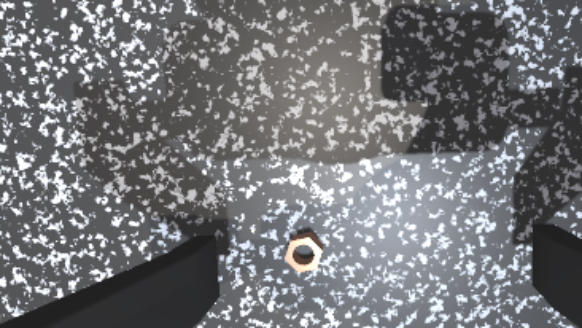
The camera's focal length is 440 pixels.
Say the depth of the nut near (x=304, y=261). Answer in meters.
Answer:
0.176
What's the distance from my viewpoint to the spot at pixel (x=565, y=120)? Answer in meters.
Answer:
0.151
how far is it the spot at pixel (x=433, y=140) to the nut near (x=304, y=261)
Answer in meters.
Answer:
0.070
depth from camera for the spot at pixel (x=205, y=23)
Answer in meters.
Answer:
0.170
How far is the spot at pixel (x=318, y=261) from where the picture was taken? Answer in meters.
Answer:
0.171
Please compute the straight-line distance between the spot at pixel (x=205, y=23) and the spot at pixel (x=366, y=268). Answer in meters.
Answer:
0.113
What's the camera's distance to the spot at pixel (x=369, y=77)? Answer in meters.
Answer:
0.162
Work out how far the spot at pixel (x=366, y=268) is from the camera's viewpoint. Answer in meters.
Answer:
0.176
